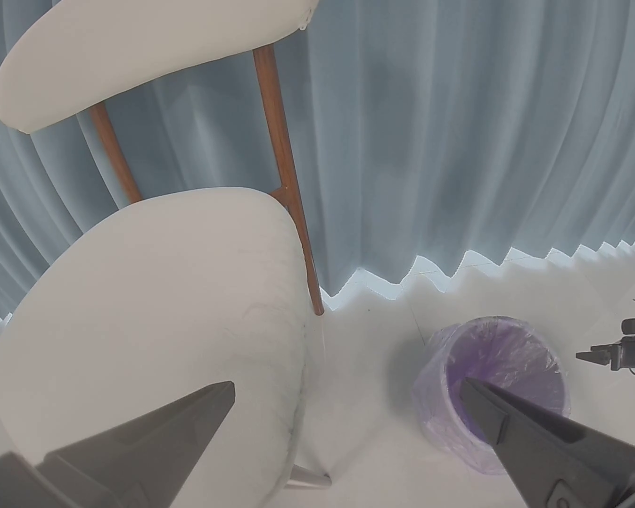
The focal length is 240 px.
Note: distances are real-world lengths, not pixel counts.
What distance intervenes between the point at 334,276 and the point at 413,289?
26.5cm

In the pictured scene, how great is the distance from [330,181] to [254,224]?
273 mm

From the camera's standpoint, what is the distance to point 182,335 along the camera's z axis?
15.8 cm

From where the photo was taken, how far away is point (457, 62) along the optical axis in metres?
0.379

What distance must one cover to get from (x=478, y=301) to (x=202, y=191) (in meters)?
0.778

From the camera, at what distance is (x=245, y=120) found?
0.417m

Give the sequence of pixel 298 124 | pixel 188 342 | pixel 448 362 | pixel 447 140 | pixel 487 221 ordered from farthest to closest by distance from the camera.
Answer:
pixel 487 221
pixel 447 140
pixel 298 124
pixel 448 362
pixel 188 342

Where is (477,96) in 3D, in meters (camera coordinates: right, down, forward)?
(0.329, -0.339, 0.400)

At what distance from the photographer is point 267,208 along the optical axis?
0.929 feet

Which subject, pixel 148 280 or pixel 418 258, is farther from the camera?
pixel 418 258

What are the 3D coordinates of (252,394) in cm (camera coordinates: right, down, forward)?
(-3.8, 7.9, 12.6)

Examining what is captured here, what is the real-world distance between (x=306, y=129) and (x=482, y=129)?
0.376 meters

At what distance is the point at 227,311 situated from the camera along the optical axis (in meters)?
0.169

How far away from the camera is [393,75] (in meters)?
0.362

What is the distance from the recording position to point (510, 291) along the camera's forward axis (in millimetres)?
662

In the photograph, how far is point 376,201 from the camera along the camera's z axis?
22.33 inches

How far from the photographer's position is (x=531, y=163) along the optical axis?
48.4cm

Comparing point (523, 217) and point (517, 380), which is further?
point (523, 217)

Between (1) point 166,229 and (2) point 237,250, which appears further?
(1) point 166,229

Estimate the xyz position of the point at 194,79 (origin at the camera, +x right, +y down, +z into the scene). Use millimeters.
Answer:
(-203, -280, 329)

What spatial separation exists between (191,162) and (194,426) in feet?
1.670

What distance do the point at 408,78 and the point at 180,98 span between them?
392 mm

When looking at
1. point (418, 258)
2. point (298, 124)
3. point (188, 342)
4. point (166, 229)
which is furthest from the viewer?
point (418, 258)
